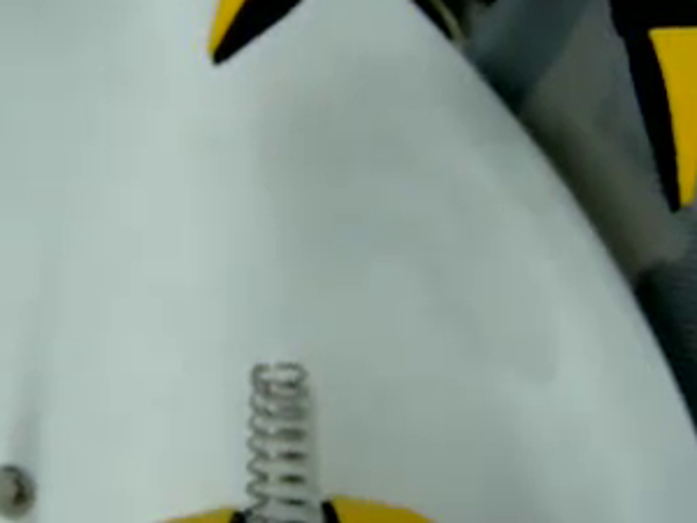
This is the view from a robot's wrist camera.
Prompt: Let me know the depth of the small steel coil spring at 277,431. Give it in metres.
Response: 0.128 metres

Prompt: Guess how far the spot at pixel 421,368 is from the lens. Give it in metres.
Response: 0.145 metres

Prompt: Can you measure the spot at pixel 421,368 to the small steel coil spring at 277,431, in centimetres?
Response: 4.6 centimetres

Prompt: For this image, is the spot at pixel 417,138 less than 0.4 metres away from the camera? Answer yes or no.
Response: yes

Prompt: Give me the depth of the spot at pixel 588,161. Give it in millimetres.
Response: 201 millimetres

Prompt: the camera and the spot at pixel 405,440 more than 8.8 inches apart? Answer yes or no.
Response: no

